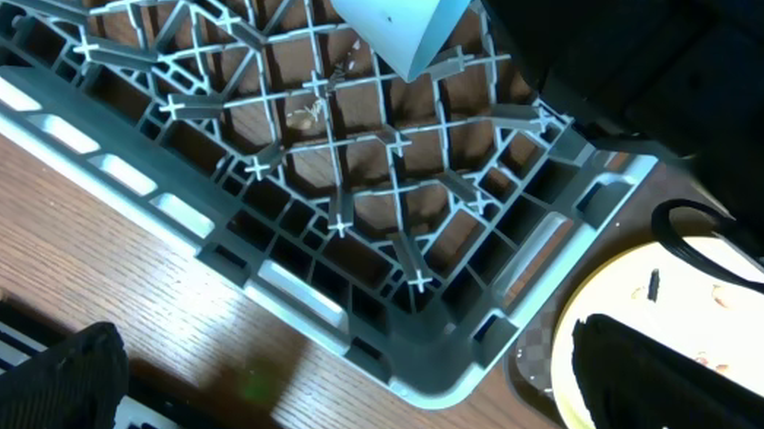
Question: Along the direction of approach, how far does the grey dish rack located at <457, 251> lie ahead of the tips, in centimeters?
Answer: The grey dish rack located at <457, 251>: 21.4 centimeters.

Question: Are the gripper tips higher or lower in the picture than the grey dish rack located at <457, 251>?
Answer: The gripper tips are lower in the picture.

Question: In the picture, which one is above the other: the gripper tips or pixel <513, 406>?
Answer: In the picture, the gripper tips are above pixel <513, 406>.

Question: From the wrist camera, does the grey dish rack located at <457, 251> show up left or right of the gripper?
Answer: Right!

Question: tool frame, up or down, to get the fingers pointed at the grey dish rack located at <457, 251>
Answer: Move down.

